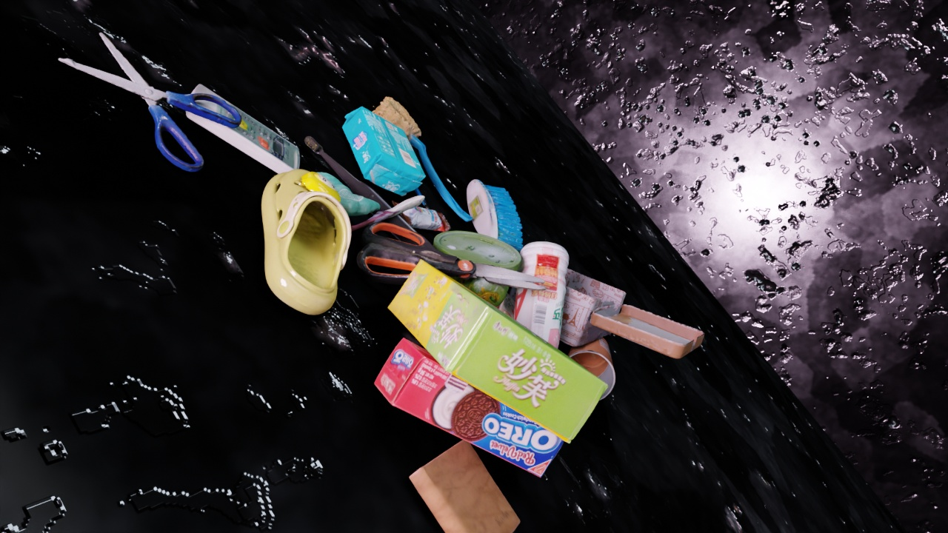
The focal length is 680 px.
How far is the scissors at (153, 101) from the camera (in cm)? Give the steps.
Edge pixels: (67, 58), (192, 172)
Real span across the view ≈ 16.6 cm
Span in the image = √((192 − 67)² + (172 − 58)²) = 169 px
Depth = focal length × real span ÷ span in the image = 680 × 16.6 ÷ 169 = 66.8 cm
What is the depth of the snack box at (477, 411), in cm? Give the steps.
Edge pixels: (385, 361), (547, 467)
Real span across the view ≈ 19.5 cm
Span in the image = √((547 − 385)² + (467 − 361)²) = 194 px
Depth = focal length × real span ÷ span in the image = 680 × 19.5 ÷ 194 = 68.4 cm
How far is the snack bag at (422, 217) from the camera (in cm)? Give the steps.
Edge pixels: (400, 215), (447, 221)
Real span across the view ≈ 6.8 cm
Span in the image = √((447 − 400)² + (221 − 215)²) = 47 px
Depth = focal length × real span ÷ span in the image = 680 × 6.8 ÷ 47 = 98.4 cm
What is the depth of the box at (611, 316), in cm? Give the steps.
Edge pixels: (566, 286), (702, 342)
Real span across the view ≈ 21.7 cm
Span in the image = √((702 − 566)² + (342 − 286)²) = 147 px
Depth = focal length × real span ÷ span in the image = 680 × 21.7 ÷ 147 = 100.4 cm
